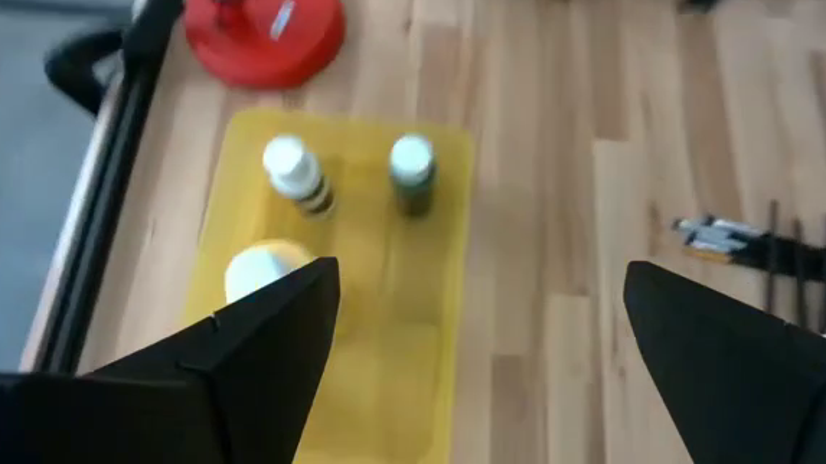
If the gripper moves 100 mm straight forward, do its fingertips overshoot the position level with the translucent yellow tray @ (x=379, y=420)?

no

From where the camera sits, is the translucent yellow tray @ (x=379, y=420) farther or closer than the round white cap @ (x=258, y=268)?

farther

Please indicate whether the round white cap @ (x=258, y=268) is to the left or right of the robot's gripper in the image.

left

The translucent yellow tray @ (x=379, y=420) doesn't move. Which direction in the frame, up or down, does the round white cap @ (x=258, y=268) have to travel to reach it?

down

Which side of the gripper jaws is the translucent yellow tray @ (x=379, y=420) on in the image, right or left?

left

